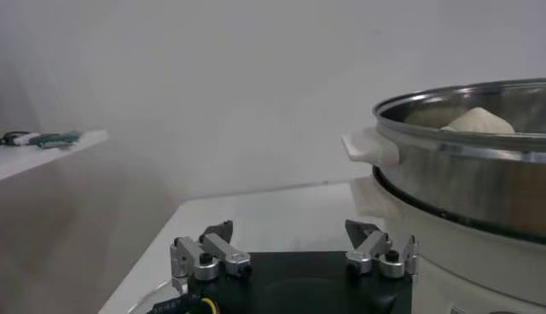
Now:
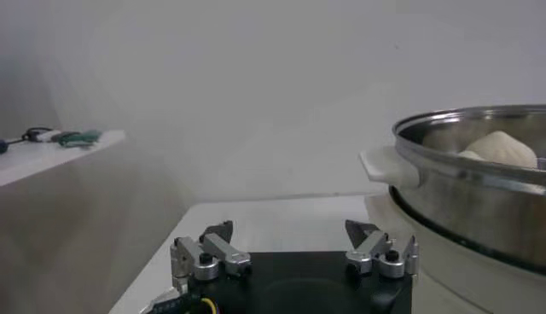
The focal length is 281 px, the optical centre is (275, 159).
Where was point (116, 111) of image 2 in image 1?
[96, 110]
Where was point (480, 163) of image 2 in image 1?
[456, 133]
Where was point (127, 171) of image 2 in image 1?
[112, 171]
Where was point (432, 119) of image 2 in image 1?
[413, 99]
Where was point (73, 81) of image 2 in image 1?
[49, 81]
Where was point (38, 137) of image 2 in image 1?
[15, 141]
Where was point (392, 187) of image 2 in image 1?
[375, 168]
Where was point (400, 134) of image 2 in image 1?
[381, 115]
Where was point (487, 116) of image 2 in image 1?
[466, 94]
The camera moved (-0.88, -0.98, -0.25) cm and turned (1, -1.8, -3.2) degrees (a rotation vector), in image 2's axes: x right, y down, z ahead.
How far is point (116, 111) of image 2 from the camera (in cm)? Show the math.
Match in image 1: (96, 110)
Lens distortion: small
Corrected for the turn = (96, 110) rotated by (-1, 1.8, 3.2) degrees = (111, 106)
Disparity in x = 111 - 116 = -5 px, too small to triangulate
Estimated depth: about 65.7 cm
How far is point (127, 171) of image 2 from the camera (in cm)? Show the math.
Match in image 1: (112, 171)
Lens distortion: small
Corrected for the turn = (112, 171) rotated by (-1, 1.8, 3.2) degrees = (123, 167)
Disparity in x = 123 - 127 = -4 px, too small to triangulate
Estimated depth: about 70.3 cm
